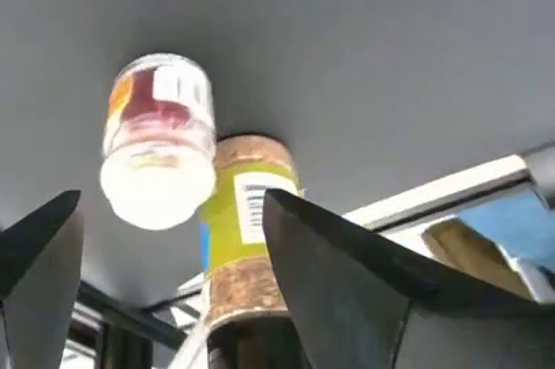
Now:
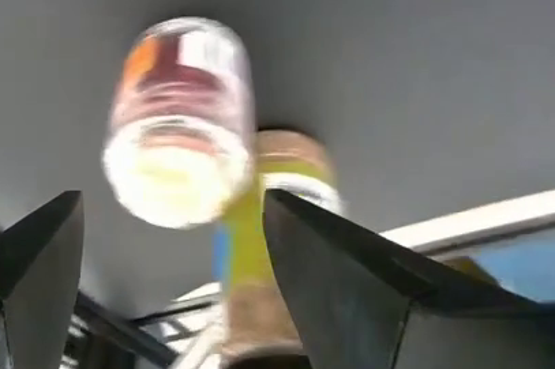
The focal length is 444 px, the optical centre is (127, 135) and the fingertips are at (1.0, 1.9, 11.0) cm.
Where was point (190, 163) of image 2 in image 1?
[170, 178]
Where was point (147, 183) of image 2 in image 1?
[138, 196]
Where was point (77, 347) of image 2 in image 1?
[95, 338]
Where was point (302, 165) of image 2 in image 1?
[267, 164]
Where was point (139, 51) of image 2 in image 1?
[120, 86]
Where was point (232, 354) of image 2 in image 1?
[212, 324]
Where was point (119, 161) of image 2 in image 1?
[111, 181]
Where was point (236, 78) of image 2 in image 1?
[201, 105]
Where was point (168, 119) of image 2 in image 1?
[146, 146]
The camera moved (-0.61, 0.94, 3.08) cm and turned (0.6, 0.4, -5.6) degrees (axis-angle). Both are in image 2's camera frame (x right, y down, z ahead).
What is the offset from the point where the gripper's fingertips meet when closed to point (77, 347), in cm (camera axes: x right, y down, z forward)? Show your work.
In image 1: (95, 338)
Lens distortion: small
With the camera's turn undone = (95, 338) rotated by (-0.6, -0.4, 5.6) degrees = (72, 340)
Shift in y = 340 - 347 = -7 px, too small to triangulate
Depth ~ 28.3 cm
Right of the camera ~ -3.3 cm
Down from the camera ~ 13.7 cm
From the fingertips = (right, down, depth) - fingertips = (-3.3, 13.7, 28.3) - (1.0, 1.9, 11.0) = (-4.3, 11.8, 17.3) cm
Would closing now pinch that exact spot? no
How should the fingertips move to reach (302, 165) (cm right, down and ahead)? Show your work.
In image 1: (267, 164)
Lens distortion: small
With the camera's turn undone = (267, 164) rotated by (-0.6, -0.4, 5.6) degrees = (260, 182)
Shift in x = 260 - 302 = -42 px
Pixels from centre = 260 - 127 = 133 px
Depth = (focal length * move right - pixels from centre * move ahead) / shift = (444 * (-0.61) - 133 * 3.08) / (-42) = (-270.84 - 409.64) / (-42) = -680.48 / (-42) = 16.2 cm
Right of the camera = (x - centre x) * depth / focal length = (302 - 127) * 16.2 / 444 = 6.4 cm
Down from the camera = (y - centre y) * depth / focal length = (165 - 135) * 16.2 / 444 = 1.1 cm
From the fingertips = (right, down, depth) - fingertips = (6.4, 1.1, 16.2) - (1.0, 1.9, 11.0) = (5.4, -0.8, 5.2) cm
Would closing now pinch that exact spot? no
